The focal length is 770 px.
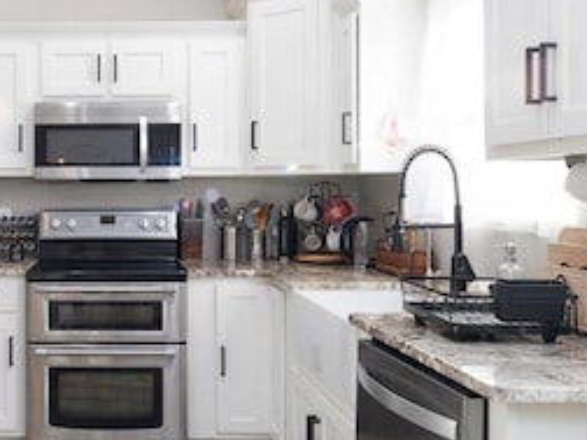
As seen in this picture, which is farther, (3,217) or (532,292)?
(3,217)

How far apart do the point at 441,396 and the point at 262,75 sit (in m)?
2.59

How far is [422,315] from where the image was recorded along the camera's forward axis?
215 cm

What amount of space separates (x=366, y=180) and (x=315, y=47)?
3.05ft

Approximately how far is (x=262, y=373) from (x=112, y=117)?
58.6 inches

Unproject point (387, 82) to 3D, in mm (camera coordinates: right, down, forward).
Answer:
(404, -623, 3700)

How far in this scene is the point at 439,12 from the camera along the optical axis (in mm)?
3567

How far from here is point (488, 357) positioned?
1.83 metres

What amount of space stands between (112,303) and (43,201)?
1016 mm

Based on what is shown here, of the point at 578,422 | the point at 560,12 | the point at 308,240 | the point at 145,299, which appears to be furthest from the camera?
the point at 308,240

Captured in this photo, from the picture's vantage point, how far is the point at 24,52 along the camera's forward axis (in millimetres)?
3890

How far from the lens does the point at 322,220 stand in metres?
4.32

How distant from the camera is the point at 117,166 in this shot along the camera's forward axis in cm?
388

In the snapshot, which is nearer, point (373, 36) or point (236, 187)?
point (373, 36)

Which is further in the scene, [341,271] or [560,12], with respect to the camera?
[341,271]

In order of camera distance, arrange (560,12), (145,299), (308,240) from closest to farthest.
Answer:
(560,12), (145,299), (308,240)

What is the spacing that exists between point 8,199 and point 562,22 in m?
3.15

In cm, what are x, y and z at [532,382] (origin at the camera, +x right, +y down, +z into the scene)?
(45, 32, 160)

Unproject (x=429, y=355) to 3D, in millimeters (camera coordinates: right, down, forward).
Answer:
(295, 307, 1830)

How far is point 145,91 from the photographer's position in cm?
403

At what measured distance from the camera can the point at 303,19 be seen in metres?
3.89

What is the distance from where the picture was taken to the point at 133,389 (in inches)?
141

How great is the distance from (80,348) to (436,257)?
1.69 meters
